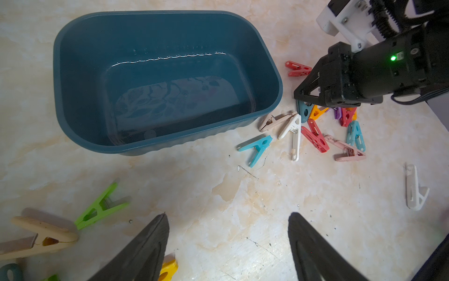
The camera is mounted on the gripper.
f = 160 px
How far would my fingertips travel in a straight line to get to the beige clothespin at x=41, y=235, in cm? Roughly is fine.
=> around 19 cm
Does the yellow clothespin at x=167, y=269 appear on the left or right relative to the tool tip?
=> left
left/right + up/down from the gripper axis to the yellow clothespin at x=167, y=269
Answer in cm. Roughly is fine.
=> left: 6 cm, down: 10 cm
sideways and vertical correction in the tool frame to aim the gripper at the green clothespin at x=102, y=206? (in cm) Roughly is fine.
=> left: 13 cm, down: 5 cm
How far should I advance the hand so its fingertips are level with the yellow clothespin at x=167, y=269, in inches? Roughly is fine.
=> around 1 in
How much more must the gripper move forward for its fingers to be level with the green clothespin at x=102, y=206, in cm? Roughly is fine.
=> around 6 cm
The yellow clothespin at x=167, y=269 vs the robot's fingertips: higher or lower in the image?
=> lower
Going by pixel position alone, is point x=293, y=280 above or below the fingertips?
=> below
